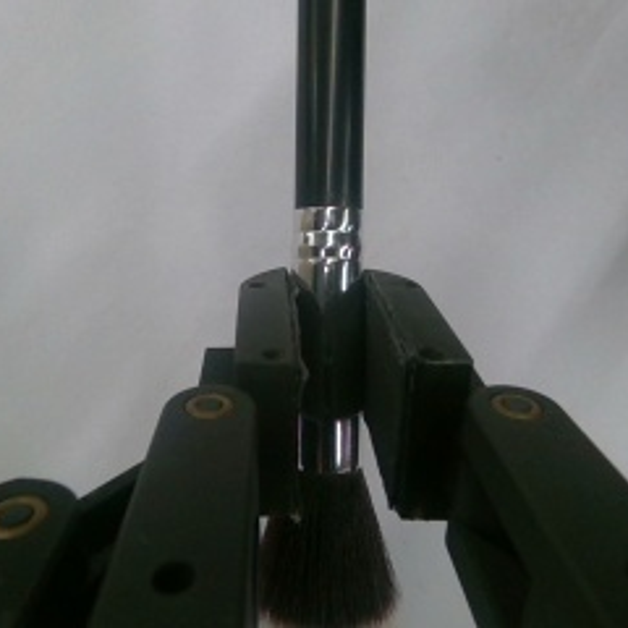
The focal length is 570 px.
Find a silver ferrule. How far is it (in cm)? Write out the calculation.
Position in the image: (328, 226)
Endpoints: (327, 208), (327, 302)
Size in the image = 302 - 208 = 94 px
Physical size ~ 1.4 cm
Depth = focal length * physical size / size in the image = 570 * 1.4 / 94 = 8.5 cm
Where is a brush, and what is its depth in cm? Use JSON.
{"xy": [325, 569], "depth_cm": 8.3}
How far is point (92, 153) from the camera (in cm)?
15.1
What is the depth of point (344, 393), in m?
0.088
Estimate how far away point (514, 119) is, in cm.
17.6
